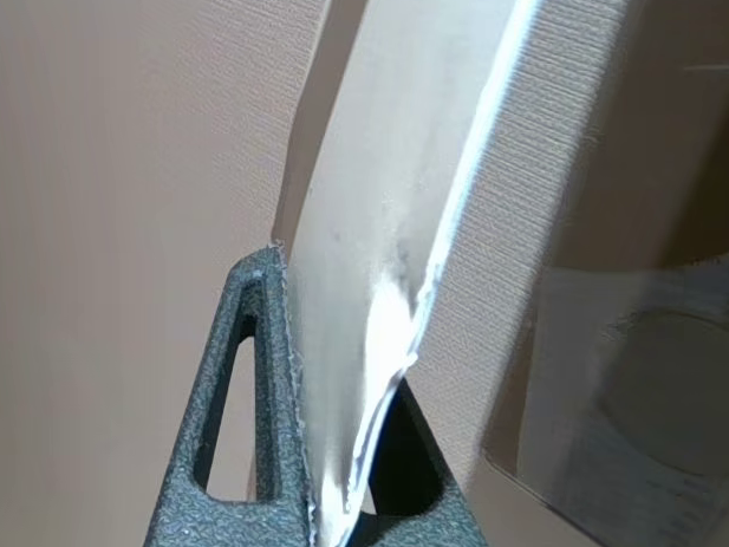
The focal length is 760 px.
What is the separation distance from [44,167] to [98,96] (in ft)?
0.26

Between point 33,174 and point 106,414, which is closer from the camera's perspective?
point 33,174

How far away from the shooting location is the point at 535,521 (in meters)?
0.22

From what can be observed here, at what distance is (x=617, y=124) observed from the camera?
14.7 cm

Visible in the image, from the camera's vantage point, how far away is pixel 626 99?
144 mm

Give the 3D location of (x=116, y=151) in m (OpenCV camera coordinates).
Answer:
(-0.098, -0.049, 0.292)

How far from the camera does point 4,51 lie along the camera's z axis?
321mm

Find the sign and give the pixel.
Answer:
(389,243)

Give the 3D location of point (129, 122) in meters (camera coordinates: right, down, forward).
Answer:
(-0.088, -0.057, 0.277)

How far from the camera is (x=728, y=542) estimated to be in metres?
0.17

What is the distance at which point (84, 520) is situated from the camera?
0.57 metres

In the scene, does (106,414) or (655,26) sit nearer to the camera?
(655,26)

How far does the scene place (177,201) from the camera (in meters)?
0.28

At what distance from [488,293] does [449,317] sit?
17mm

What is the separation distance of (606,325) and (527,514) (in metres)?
0.08

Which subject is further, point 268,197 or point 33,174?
point 33,174

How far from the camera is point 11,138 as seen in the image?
1.163 ft

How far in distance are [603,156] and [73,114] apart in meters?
0.23
